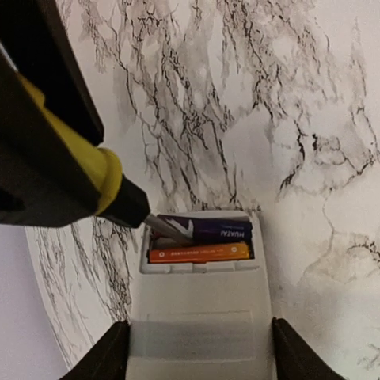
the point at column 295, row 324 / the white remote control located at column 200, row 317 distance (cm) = 6.2
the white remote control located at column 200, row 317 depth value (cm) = 8.8
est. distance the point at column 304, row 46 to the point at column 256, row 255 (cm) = 9.3
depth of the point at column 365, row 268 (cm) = 9.3
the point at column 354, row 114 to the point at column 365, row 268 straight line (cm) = 6.4
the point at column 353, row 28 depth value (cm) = 8.3
